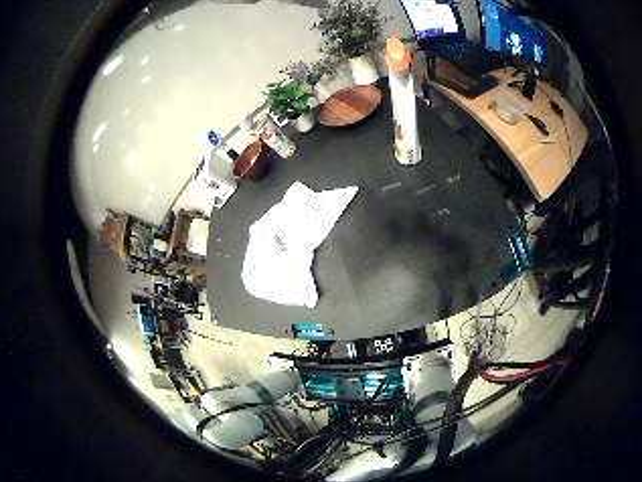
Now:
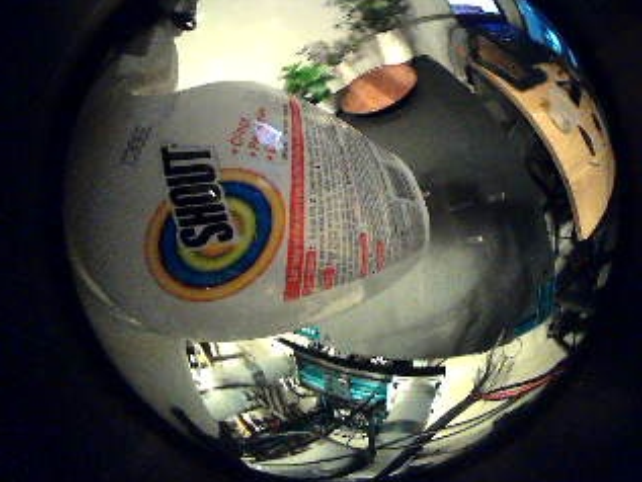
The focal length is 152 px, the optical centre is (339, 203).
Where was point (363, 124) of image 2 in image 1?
[338, 136]
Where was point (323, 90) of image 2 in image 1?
[304, 105]
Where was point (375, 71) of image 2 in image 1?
[346, 91]
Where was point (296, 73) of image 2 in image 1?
[280, 90]
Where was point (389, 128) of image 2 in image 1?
[362, 138]
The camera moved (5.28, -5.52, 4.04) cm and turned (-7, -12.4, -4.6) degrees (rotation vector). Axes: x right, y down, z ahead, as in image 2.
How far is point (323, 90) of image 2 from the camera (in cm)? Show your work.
Match in image 1: (304, 105)
Lens distortion: too large to triangulate
Depth by eye ≈ 37.3 cm
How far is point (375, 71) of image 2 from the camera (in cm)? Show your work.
Match in image 1: (346, 91)
Lens distortion: too large to triangulate
Depth by eye ≈ 43.1 cm
